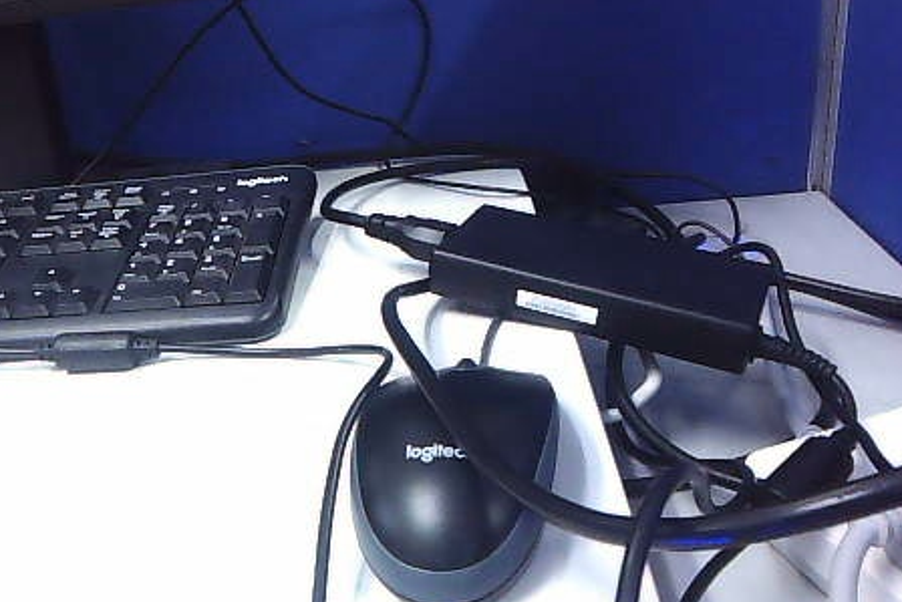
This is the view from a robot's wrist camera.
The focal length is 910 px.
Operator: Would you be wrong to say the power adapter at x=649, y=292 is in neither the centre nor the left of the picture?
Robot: no
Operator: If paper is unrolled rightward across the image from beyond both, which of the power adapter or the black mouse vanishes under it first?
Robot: the black mouse
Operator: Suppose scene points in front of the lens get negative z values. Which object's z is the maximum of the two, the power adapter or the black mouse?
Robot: the black mouse
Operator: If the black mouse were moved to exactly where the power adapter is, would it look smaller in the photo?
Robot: yes
